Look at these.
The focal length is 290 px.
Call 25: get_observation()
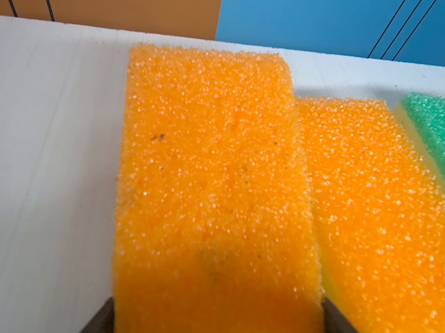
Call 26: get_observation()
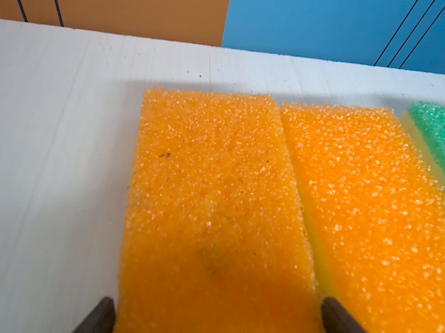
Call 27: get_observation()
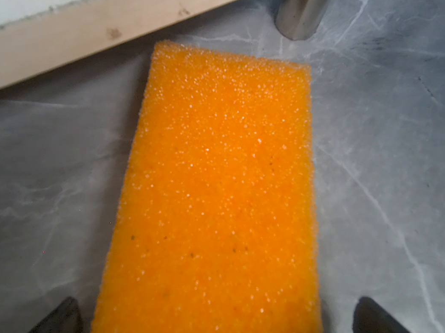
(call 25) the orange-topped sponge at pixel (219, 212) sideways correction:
right 0.1cm
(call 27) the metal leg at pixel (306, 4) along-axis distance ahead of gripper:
9.5cm
